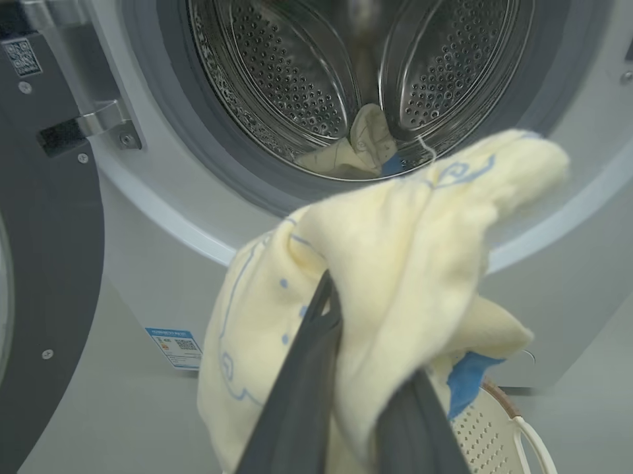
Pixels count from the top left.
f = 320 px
point 82,141 → the drum located at 287,79 length ... 0.383 meters
lens-to-point 194,342 distance ... 0.469 meters
depth of the drum located at 287,79 ... 0.555 meters
depth separation point 121,26 to point 164,436 ... 0.252 meters
